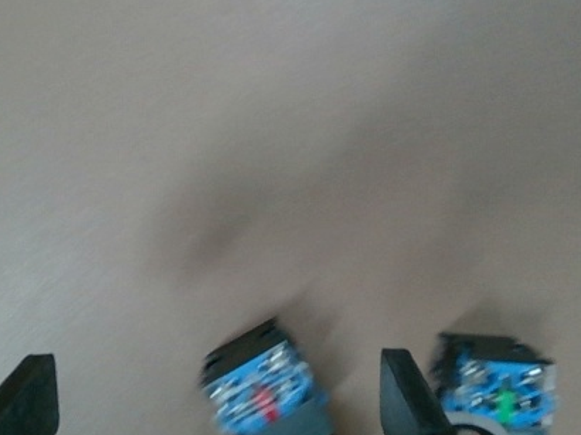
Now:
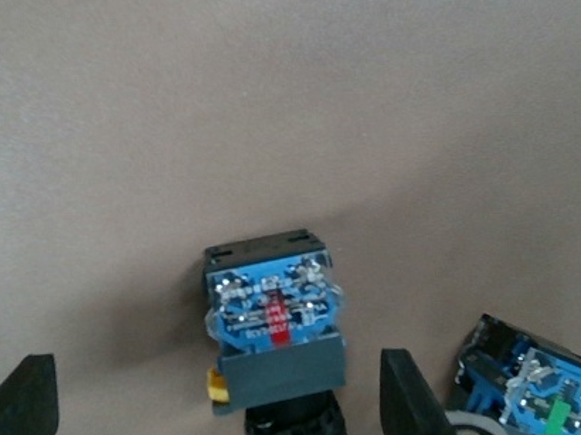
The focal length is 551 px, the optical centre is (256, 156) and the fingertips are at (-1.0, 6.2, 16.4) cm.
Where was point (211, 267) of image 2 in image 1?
[208, 377]
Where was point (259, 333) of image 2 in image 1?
[254, 417]
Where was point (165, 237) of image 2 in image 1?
[170, 361]
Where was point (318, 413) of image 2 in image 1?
out of view
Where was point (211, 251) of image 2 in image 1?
[208, 359]
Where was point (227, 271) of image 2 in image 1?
[218, 380]
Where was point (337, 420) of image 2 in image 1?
out of view
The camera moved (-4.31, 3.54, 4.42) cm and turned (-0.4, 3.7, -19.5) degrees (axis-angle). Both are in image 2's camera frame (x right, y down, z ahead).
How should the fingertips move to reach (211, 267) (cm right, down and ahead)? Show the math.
Match in image 1: (208, 377)
Lens distortion: small
With the camera's turn undone = (208, 377) rotated by (0.4, -3.7, 19.5) degrees = (101, 340)
Parallax in x = 101 - 211 = -110 px
Pixels from centre = 101 - 256 = -155 px
Depth = (focal length · move right - pixels from centre · move ahead) / parallax = (551 · (-4.31) - (-155) · 4.42) / (-110) = (-2374.81 - (-685.1)) / (-110) = -1689.71 / (-110) = 15.4 cm
Right of the camera = (x - centre x) · depth / focal length = (211 - 256) · 15.4 / 551 = -1.3 cm
Down from the camera = (y - centre y) · depth / focal length = (267 - 156) · 15.4 / 551 = 3.1 cm
Offset = (right, down, depth) - fingertips = (-1.3, 3.1, 15.4) - (-1.0, 6.2, 16.4) = (-0.3, -3.1, -1.0) cm
Is that point where the fingertips would close? no
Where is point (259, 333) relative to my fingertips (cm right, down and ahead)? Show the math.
Match in image 1: (254, 417)
Lens distortion: small
With the camera's turn undone = (254, 417) rotated by (0.4, -3.7, 19.5) degrees = (132, 393)
Parallax in x = 132 - 259 = -127 px
Pixels from centre = 132 - 256 = -124 px
Depth = (focal length · move right - pixels from centre · move ahead) / parallax = (551 · (-4.31) - (-124) · 4.42) / (-127) = (-2374.81 - (-548.08)) / (-127) = -1826.73 / (-127) = 14.4 cm
Right of the camera = (x - centre x) · depth / focal length = (259 - 256) · 14.4 / 551 = 0.1 cm
Down from the camera = (y - centre y) · depth / focal length = (333 - 156) · 14.4 / 551 = 4.6 cm
Offset = (right, down, depth) - fingertips = (0.1, 4.6, 14.4) - (-1.0, 6.2, 16.4) = (1.1, -1.6, -2.0) cm
Is that point where the fingertips would close? maybe
